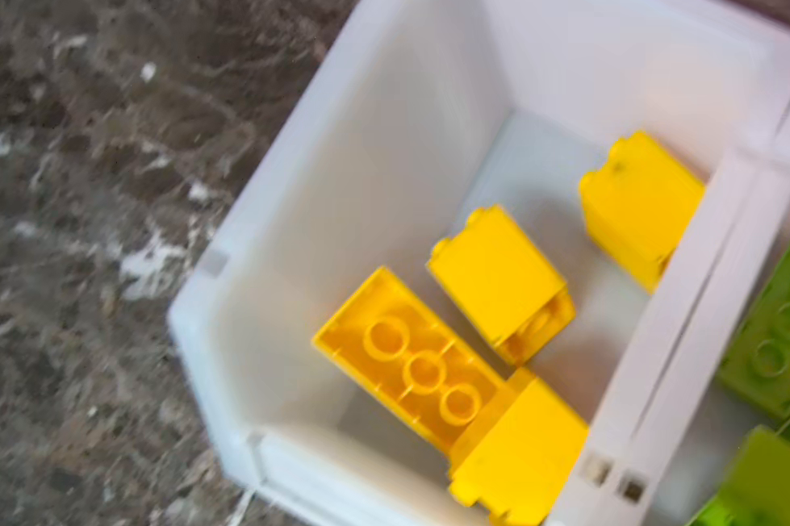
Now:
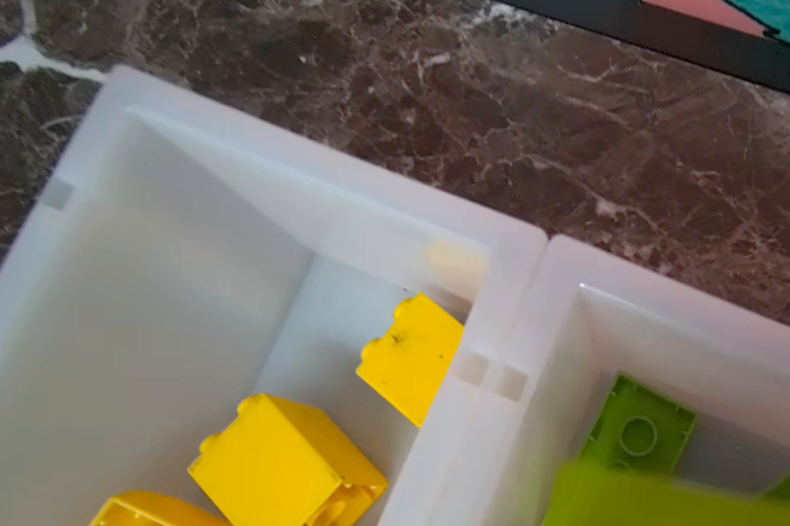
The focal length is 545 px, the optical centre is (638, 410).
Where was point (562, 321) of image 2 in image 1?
out of view
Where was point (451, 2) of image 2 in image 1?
out of view
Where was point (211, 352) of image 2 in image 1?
[441, 171]
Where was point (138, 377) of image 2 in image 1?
[401, 171]
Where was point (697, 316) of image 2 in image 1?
out of view
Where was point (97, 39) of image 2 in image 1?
out of view
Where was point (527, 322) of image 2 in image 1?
out of view
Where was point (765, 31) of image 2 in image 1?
out of view
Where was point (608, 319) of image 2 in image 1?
out of view
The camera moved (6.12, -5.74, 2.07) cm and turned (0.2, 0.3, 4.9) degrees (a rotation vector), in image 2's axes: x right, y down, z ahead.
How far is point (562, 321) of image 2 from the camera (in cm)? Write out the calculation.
Same point in image 1: out of view, so can't triangulate
Estimated depth ≈ 12.5 cm
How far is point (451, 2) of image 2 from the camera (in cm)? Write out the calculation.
Same point in image 1: out of view, so can't triangulate
Estimated depth ≈ 22.8 cm
